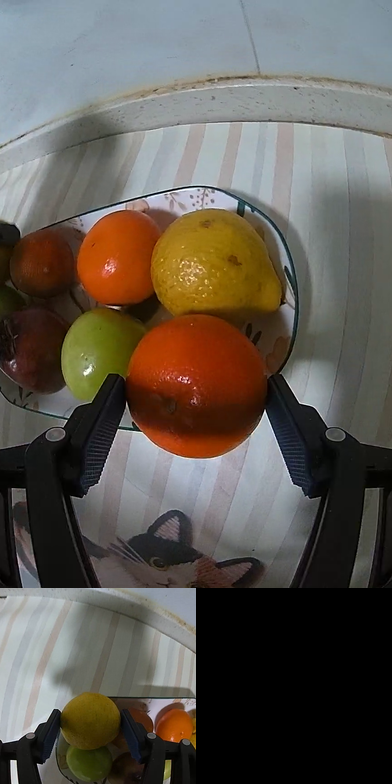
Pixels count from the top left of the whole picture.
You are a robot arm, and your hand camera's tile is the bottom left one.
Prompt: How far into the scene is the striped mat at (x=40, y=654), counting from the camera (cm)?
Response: about 16.5 cm

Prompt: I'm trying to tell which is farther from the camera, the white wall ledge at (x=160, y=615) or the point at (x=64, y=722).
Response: the white wall ledge at (x=160, y=615)

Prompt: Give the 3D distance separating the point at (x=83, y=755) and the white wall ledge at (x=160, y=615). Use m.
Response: about 0.213 m

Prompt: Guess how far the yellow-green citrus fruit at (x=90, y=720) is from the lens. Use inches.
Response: about 3.8 in

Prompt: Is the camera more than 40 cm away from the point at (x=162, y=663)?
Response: no

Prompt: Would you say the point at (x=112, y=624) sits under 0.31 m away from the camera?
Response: yes

